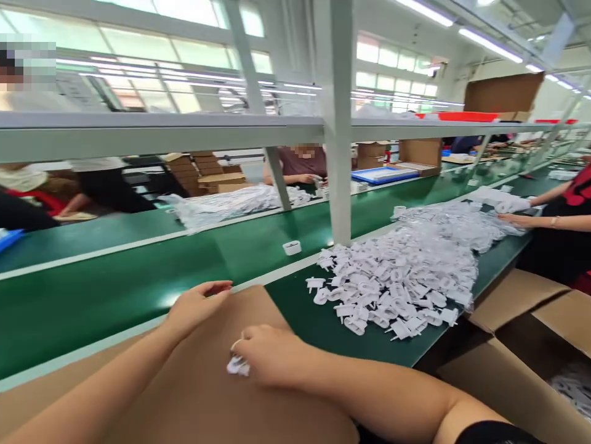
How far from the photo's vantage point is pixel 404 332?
305 mm

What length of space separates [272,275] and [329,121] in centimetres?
48.7

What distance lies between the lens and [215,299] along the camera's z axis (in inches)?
16.71

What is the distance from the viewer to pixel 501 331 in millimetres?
575

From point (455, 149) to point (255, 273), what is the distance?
2970 mm

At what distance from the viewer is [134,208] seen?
2354 mm

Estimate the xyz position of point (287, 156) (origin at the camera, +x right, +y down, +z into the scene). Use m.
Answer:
(-0.033, -0.518, 1.224)

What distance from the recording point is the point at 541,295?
1.271ft

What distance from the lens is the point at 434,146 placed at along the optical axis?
1137mm

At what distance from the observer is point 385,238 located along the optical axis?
0.554 metres

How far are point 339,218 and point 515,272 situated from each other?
706 millimetres

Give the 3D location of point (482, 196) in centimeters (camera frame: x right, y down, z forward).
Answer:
(94.4, -18.3, 76.7)

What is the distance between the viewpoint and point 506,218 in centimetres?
51.8

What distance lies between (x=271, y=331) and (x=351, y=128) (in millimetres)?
504

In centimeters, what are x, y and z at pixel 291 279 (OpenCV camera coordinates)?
(-0.6, 19.5, 51.5)

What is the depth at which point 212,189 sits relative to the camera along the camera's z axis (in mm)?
2917
